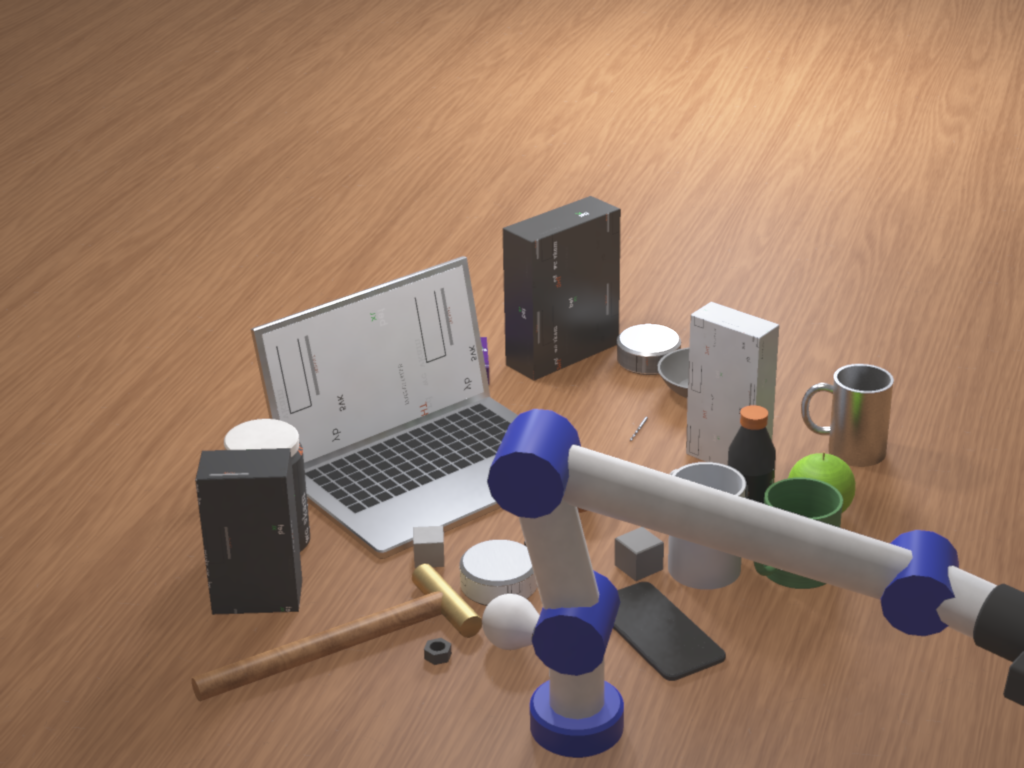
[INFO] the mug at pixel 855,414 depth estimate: 7.0 ft
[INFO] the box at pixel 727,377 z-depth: 6.9 ft
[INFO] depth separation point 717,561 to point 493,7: 5.9 ft
